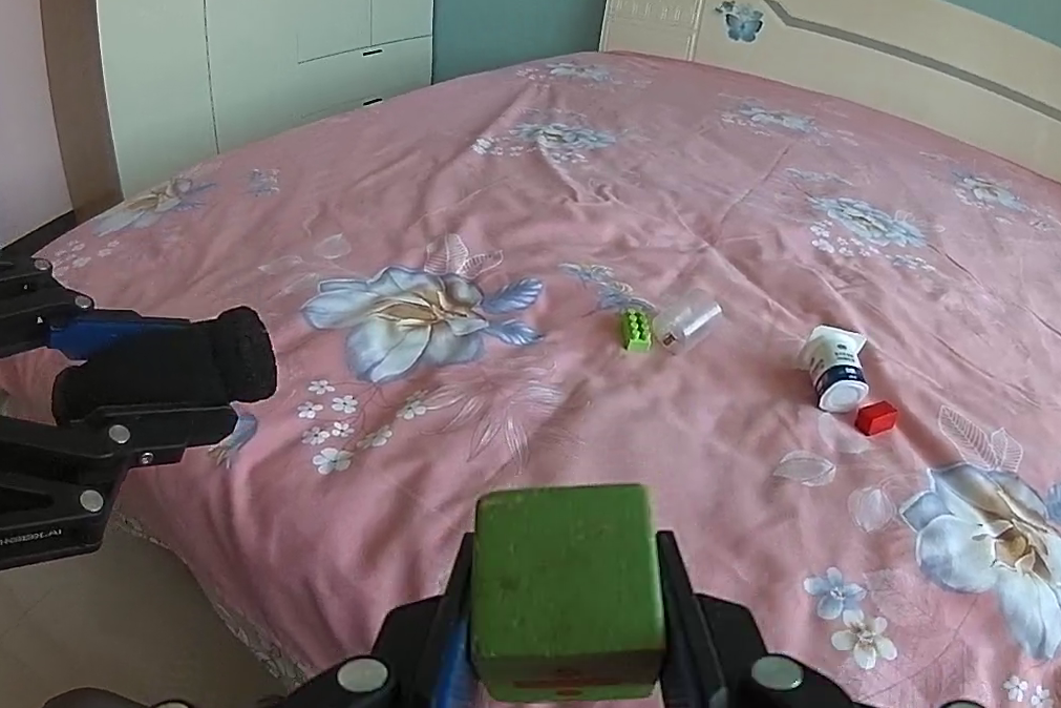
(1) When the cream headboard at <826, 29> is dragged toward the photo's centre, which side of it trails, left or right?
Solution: right
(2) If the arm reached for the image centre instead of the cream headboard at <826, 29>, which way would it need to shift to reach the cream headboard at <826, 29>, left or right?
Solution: right
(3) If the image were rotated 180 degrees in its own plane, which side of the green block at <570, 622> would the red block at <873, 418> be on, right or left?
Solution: left
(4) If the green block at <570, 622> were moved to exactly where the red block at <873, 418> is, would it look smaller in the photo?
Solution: yes
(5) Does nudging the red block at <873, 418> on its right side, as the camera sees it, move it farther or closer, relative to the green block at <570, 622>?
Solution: closer
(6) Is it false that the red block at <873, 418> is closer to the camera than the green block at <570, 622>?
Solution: yes
